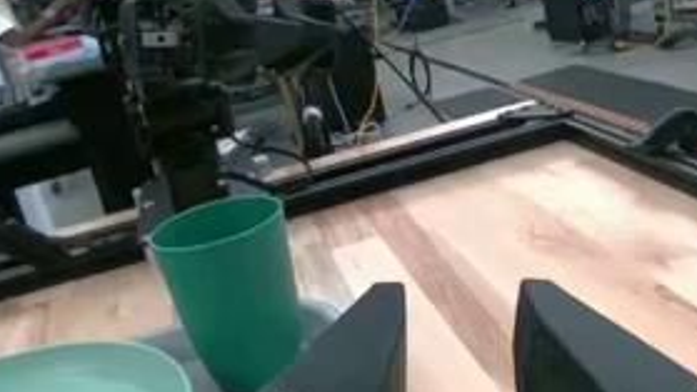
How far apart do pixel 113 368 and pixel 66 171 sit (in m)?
0.815

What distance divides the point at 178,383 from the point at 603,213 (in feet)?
1.195

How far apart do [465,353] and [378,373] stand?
0.424 m

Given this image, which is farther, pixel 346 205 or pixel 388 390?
pixel 346 205

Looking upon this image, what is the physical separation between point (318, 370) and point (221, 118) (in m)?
0.677

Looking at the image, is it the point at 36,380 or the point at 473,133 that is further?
the point at 473,133

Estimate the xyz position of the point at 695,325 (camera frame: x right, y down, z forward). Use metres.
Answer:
(0.200, 0.075, 0.457)

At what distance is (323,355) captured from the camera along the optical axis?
0.267 ft

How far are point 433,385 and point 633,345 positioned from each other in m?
0.395

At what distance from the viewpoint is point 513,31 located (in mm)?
6257

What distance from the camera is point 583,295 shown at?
52.3 centimetres

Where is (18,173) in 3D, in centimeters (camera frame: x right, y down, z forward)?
(-49.3, -3.4, 123.1)

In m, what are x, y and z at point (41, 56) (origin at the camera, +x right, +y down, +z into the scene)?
(-0.507, -0.232, 1.354)

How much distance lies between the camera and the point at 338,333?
0.086 m

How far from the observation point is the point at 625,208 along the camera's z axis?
639 millimetres

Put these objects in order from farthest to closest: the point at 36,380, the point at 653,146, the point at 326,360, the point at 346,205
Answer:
the point at 346,205 → the point at 653,146 → the point at 36,380 → the point at 326,360

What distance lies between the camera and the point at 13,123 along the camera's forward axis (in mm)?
1333

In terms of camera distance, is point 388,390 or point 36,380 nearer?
point 388,390

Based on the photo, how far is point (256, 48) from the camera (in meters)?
0.562

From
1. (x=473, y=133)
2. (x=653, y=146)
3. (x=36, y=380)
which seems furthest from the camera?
(x=473, y=133)

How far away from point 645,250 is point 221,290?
300 millimetres

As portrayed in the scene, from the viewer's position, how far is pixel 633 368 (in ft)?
0.250

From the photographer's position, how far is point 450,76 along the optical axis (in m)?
5.499
